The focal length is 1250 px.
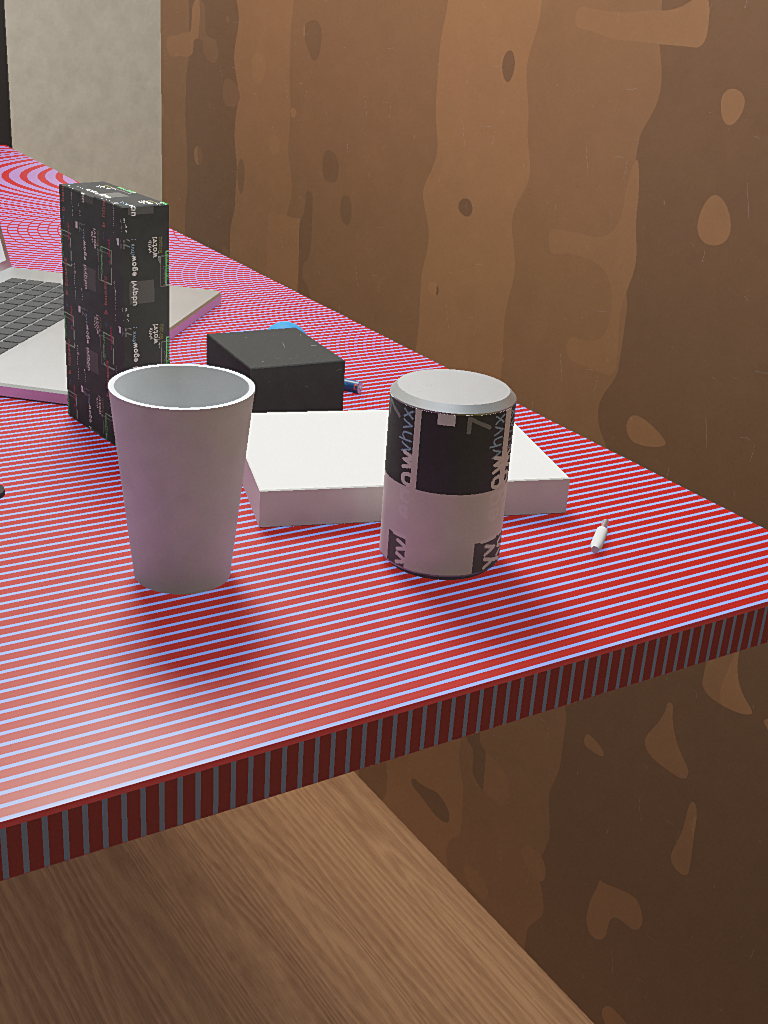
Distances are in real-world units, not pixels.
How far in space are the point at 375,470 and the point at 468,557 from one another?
0.118 metres

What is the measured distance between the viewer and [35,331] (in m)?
1.114

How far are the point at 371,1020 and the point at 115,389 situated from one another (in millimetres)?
1178

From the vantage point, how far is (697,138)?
1.228 m

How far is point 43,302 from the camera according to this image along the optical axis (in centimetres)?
120.2

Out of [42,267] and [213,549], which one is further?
[42,267]

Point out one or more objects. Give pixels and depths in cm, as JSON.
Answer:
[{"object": "cup", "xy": [181, 470], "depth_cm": 66.5}, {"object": "box", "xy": [281, 369], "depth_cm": 95.6}]

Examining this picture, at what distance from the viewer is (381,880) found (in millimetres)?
1850

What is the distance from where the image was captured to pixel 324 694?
0.618 metres

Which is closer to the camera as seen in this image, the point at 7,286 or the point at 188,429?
the point at 188,429

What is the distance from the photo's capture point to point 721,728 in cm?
133.4

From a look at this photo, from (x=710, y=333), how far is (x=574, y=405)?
231 millimetres

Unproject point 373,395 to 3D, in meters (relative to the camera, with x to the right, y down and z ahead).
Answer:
(-0.009, -0.098, 1.049)

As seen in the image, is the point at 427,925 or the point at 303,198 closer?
the point at 427,925

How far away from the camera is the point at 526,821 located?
1679mm

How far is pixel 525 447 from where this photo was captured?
0.882 metres

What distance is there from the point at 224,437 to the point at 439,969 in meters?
1.232

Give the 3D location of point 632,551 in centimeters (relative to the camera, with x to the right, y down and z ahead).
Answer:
(15.9, 2.5, 79.6)
